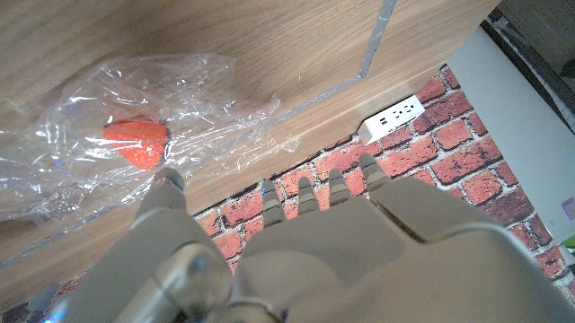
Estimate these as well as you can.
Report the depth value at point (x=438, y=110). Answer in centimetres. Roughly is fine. approx. 55 cm
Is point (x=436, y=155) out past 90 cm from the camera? no
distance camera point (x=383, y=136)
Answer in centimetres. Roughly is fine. approx. 52 cm
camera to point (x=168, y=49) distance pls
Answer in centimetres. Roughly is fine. approx. 14 cm
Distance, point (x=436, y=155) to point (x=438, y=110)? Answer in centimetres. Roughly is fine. approx. 12 cm
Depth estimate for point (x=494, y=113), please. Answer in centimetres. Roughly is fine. approx. 115 cm
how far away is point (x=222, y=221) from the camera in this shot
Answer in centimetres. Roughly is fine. approx. 55 cm
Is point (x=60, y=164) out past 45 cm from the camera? no
